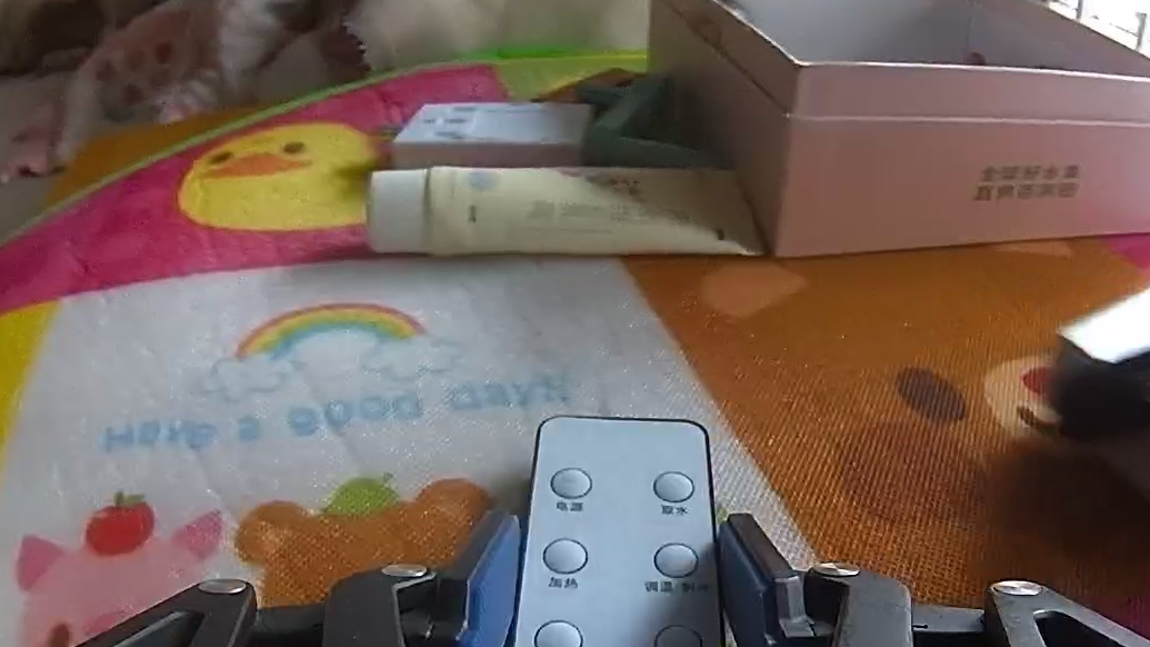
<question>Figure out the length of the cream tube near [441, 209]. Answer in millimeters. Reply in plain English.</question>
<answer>Based on the photo, the length of the cream tube near [441, 209] is estimated at 130 millimeters.</answer>
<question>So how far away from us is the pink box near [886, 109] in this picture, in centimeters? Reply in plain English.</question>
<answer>The z-distance from the camera to the pink box near [886, 109] is 25.3 centimeters.</answer>
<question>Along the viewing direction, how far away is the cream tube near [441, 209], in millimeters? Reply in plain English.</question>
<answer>The z-distance from the camera to the cream tube near [441, 209] is 265 millimeters.</answer>
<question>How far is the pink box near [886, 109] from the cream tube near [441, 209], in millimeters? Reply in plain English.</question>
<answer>The 3D distance between the pink box near [886, 109] and the cream tube near [441, 209] comes to 148 millimeters.</answer>
